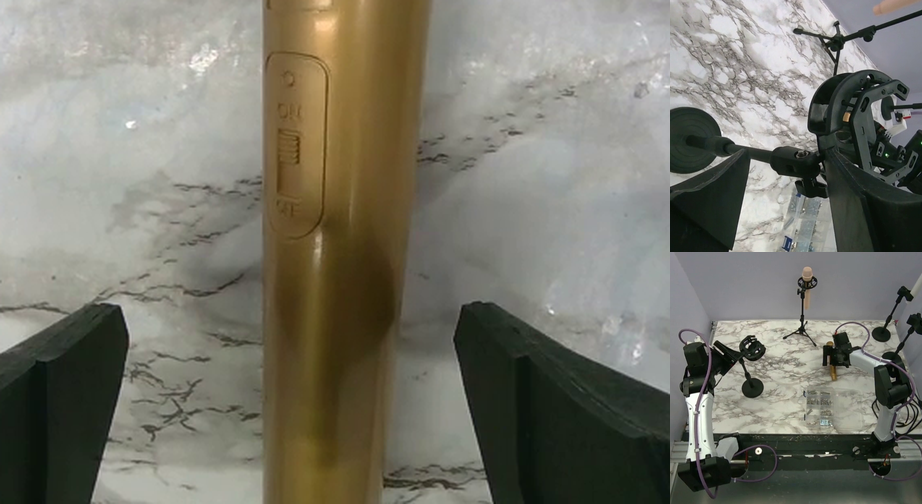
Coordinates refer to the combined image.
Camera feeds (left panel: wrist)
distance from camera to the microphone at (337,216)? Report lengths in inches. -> 5.1 inches
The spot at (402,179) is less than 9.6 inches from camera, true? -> Yes
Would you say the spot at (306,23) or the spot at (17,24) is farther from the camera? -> The spot at (17,24)
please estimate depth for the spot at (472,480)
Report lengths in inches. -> 7.2 inches
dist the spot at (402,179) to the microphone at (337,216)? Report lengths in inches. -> 0.6 inches
